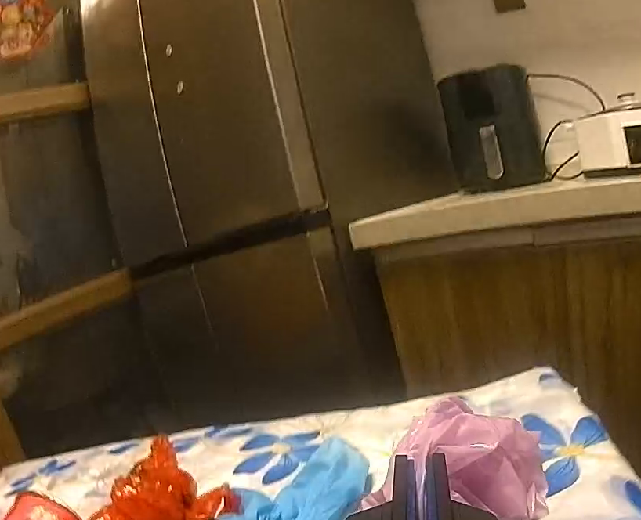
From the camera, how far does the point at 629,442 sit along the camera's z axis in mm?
691

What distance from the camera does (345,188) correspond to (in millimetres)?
958

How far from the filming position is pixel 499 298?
2.643ft

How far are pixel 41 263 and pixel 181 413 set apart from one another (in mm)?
605

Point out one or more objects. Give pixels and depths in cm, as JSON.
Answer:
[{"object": "purple plastic bag", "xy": [476, 461], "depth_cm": 12.8}, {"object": "dark fridge", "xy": [233, 140], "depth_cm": 92.2}]

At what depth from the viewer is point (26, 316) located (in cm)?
111.6

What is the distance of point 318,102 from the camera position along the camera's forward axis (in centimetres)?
92.4

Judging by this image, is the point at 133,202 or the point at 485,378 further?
the point at 133,202

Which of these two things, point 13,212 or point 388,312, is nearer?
point 388,312

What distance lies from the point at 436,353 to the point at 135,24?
106.4 centimetres

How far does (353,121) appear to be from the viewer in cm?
100.6

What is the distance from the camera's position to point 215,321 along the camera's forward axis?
109.6 cm

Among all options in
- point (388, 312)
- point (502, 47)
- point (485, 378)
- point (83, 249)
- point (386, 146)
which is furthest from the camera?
point (83, 249)

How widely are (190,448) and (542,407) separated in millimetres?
352

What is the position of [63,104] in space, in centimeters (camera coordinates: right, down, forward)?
(-78.1, -49.2, 126.0)

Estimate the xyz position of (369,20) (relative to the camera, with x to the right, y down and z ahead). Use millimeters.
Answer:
(92, -601, 1102)

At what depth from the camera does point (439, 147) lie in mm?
1297

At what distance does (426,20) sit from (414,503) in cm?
148.2
